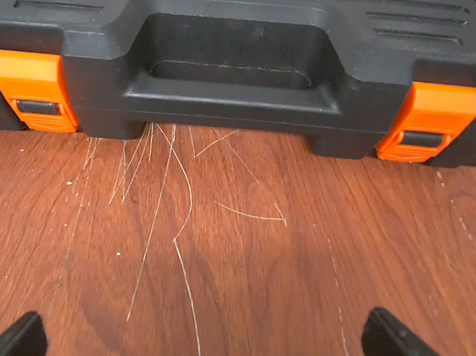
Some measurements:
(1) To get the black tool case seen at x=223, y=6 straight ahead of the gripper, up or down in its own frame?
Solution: It's up.
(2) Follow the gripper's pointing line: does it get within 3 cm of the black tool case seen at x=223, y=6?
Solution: No.
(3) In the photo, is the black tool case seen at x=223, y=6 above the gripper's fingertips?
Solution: Yes.
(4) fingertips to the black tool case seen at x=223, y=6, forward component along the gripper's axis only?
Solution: 13.6 cm or so.
